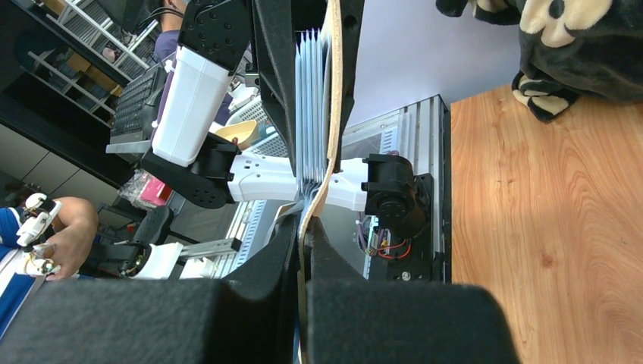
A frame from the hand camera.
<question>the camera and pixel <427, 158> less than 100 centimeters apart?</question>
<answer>Yes</answer>
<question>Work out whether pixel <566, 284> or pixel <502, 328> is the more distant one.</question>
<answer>Pixel <566, 284></answer>
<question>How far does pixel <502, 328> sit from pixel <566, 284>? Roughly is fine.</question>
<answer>Approx. 44 centimeters</answer>
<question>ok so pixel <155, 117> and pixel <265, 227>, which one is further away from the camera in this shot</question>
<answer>Pixel <265, 227></answer>
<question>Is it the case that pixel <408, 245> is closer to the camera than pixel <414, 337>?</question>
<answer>No</answer>
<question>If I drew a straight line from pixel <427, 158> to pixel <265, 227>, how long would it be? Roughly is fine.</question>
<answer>Approx. 41 centimeters</answer>
